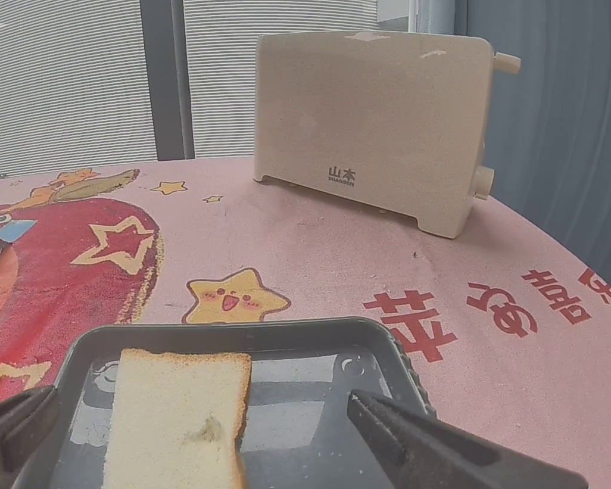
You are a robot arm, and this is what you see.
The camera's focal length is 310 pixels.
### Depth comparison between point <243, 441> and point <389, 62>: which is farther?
point <389, 62>

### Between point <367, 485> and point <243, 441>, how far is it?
about 4.9 centimetres

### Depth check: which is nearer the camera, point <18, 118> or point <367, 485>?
point <367, 485>

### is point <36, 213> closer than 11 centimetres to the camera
no

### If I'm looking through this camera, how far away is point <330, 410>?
about 12.7 centimetres

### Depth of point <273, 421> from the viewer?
about 11.8 centimetres

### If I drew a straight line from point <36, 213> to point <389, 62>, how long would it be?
about 37.0 centimetres

